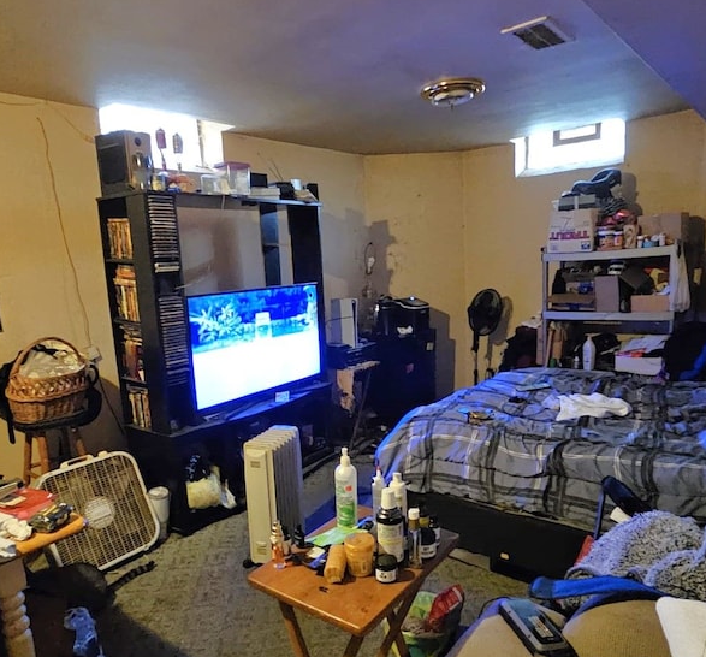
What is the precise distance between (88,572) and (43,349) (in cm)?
107

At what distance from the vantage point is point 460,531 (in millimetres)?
2311

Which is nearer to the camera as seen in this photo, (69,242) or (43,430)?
(43,430)

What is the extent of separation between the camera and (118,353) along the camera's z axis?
9.67ft

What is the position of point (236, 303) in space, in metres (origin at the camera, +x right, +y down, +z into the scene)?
(-0.66, -0.14, 3.01)

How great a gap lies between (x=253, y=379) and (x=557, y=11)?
2289 millimetres

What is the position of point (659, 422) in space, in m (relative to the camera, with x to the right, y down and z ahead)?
(1.36, 0.42, 2.40)

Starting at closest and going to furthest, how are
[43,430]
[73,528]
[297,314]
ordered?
[73,528] < [43,430] < [297,314]

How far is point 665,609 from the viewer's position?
1.17m

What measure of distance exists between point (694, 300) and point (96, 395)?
12.8ft

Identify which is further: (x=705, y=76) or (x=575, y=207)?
(x=575, y=207)

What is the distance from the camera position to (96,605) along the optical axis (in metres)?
2.16

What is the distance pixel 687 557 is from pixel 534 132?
3.44 meters

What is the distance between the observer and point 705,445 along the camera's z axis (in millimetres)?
2052

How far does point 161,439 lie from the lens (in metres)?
2.73

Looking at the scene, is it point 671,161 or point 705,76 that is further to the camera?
point 671,161

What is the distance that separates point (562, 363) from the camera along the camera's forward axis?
4033mm

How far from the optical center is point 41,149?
8.93ft

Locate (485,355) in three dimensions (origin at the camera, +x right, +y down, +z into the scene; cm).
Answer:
(121, 25, 489)

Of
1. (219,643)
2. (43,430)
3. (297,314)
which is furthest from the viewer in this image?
(297,314)

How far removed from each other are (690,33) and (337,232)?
3.09 metres

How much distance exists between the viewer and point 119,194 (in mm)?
2702

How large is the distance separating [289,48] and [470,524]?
83.3 inches
